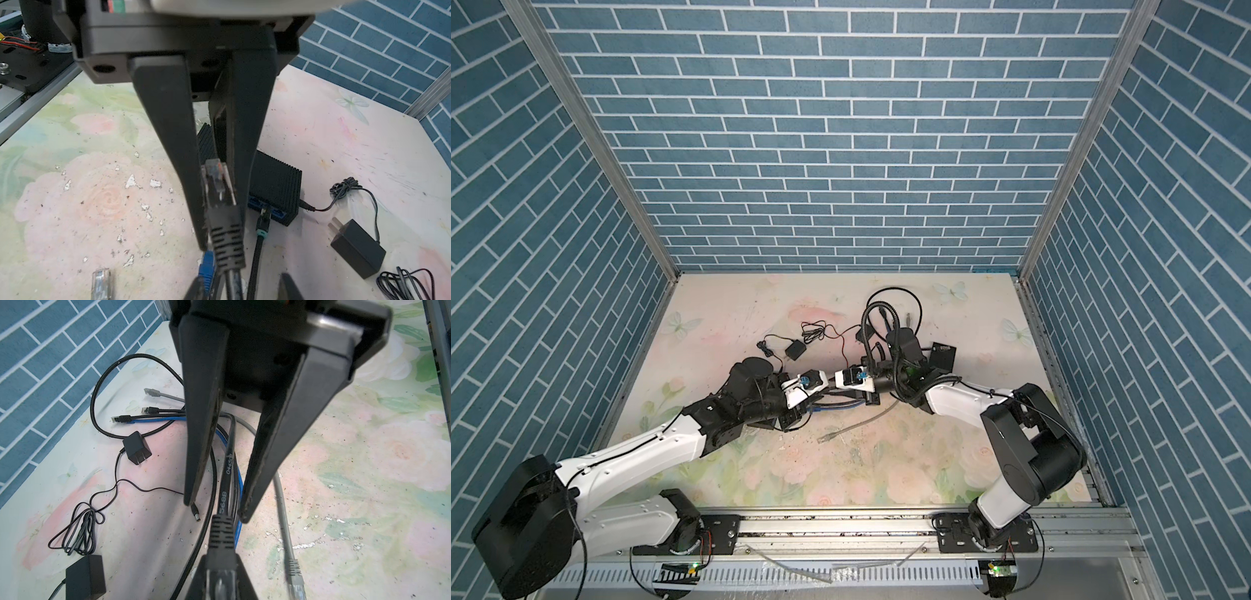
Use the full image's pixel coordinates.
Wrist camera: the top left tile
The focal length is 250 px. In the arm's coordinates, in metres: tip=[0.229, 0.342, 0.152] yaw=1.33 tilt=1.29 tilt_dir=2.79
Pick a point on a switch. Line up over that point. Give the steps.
Switch: pixel (278, 177)
Spot straight below the gripper: (236, 287)
Gap right in the picture ≈ 0.099 m
Gap up in the picture ≈ 0.160 m
Picture right, in the arm's axes = (cos(yaw), sin(yaw)) = (cos(1.33), sin(1.33)) = (0.238, 0.971)
Picture up, in the arm's axes = (-sin(yaw), cos(yaw)) = (-0.971, 0.238)
Move = gap right × picture right + gap up × picture up = 0.099 × (0.238, 0.971) + 0.160 × (-0.971, 0.238) = (-0.132, 0.134) m
New position = tip + move = (0.229, 0.342) + (-0.132, 0.134) = (0.097, 0.476) m
Length of the move = √((-0.132)² + 0.134²) = 0.188 m
Lined up before moving (within 0.02 m)? 0.188 ≥ 0.02, so no
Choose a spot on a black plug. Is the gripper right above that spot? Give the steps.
Black plug: pixel (214, 180)
Spot straight below the gripper: (236, 287)
Gap right in the picture ≈ -0.015 m
Gap up in the picture ≈ 0.032 m
Picture right, in the arm's axes = (cos(yaw), sin(yaw)) = (cos(1.33), sin(1.33)) = (0.238, 0.971)
Picture up, in the arm's axes = (-sin(yaw), cos(yaw)) = (-0.971, 0.238)
Move = gap right × picture right + gap up × picture up = -0.015 × (0.238, 0.971) + 0.032 × (-0.971, 0.238) = (-0.035, -0.007) m
New position = tip + move = (0.229, 0.342) + (-0.035, -0.007) = (0.194, 0.335) m
Length of the move = √((-0.035)² + (-0.007)²) = 0.036 m
Lined up (within 0.02 m)? 0.036 ≥ 0.02, so no
